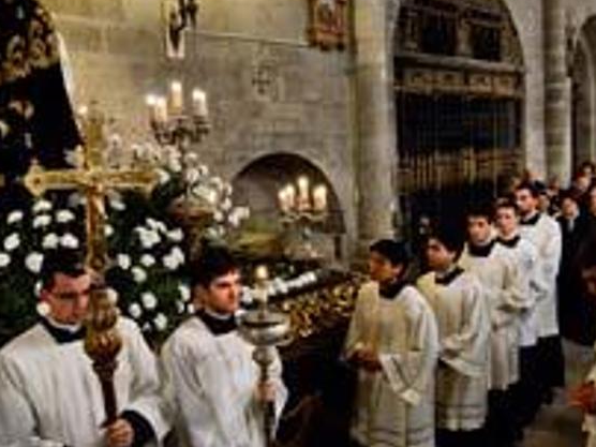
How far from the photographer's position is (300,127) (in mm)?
8326

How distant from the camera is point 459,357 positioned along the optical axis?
5512mm

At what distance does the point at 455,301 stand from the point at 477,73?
22.3 feet

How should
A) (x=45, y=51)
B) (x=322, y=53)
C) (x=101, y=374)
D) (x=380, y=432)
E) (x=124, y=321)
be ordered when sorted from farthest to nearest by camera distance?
(x=322, y=53)
(x=380, y=432)
(x=45, y=51)
(x=124, y=321)
(x=101, y=374)

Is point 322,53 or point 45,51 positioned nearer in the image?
point 45,51

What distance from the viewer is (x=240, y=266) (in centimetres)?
555

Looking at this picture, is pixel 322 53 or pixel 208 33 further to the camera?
pixel 322 53

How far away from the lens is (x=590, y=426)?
394 cm

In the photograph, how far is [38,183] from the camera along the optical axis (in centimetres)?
303

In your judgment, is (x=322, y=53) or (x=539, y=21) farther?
(x=539, y=21)

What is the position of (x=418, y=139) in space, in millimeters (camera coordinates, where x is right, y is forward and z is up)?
(1484, 10412, 1030)

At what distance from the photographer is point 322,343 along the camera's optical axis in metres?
5.21

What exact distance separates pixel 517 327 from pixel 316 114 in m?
3.18

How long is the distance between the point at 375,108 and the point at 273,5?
1723mm

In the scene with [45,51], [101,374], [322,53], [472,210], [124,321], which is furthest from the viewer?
[472,210]

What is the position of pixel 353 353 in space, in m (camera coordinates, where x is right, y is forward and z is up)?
(0.33, 5.06, -0.78)

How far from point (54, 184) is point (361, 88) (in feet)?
20.7

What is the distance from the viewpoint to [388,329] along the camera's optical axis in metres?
5.08

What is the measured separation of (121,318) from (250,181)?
4.82m

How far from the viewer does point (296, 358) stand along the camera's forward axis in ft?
16.2

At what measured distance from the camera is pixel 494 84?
12.2 metres

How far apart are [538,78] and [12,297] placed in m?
11.5

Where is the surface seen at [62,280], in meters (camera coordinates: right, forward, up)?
(-0.90, 3.18, -0.22)
